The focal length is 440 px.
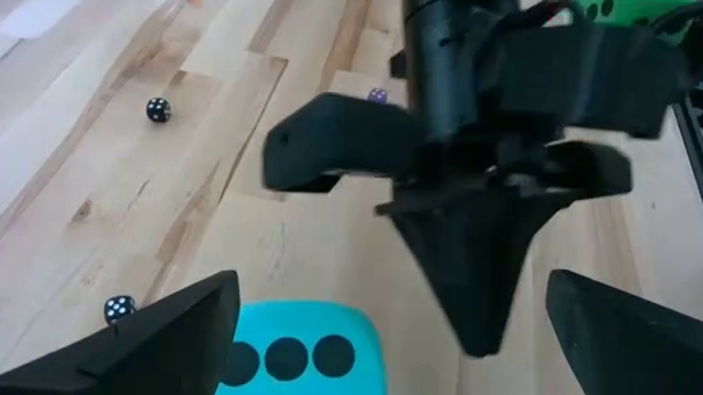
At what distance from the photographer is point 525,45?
16.5 centimetres

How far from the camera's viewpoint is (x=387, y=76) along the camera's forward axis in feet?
1.324

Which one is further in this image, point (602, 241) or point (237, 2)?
point (237, 2)

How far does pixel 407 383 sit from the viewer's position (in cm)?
24.4

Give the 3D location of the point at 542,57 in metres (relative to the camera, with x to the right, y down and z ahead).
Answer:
(0.069, -0.050, 0.157)

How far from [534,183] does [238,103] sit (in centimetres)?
25.5

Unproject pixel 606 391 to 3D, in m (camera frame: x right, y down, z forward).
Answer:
(0.050, 0.038, 0.084)

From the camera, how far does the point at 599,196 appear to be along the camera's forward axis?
22.2 cm

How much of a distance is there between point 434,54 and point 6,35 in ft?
1.329

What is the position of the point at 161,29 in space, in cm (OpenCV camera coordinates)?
(-17.9, -15.9, 41.7)

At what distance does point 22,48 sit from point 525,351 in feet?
1.534

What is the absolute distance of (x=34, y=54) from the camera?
0.381 metres

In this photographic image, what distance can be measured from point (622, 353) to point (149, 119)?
1.154 feet

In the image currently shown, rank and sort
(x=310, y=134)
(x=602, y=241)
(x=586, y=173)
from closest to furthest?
(x=310, y=134) → (x=586, y=173) → (x=602, y=241)

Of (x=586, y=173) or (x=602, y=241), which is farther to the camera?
(x=602, y=241)

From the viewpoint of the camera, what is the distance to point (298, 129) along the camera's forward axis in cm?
15.1

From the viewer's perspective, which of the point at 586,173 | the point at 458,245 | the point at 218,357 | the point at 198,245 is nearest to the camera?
the point at 218,357

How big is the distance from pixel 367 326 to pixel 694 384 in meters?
0.206

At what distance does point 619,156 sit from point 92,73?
0.397 metres

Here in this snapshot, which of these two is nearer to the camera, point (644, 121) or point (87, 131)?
point (644, 121)

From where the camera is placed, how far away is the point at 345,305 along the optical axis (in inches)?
10.61

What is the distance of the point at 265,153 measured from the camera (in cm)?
17.7

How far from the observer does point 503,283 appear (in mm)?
193
